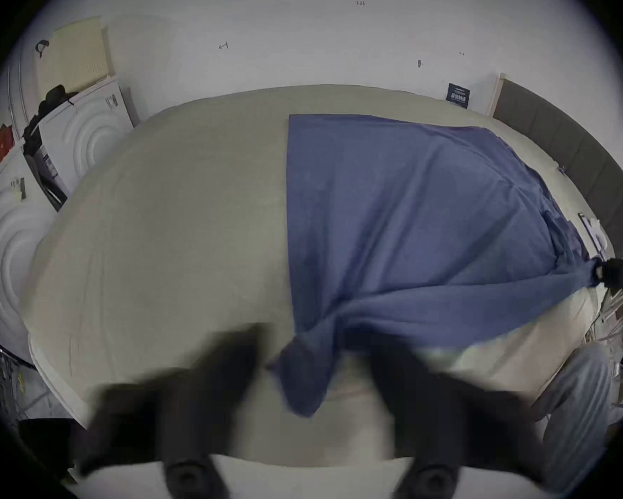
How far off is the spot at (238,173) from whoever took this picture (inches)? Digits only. 10
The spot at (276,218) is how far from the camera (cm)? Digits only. 21
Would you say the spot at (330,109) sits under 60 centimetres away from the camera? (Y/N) Y
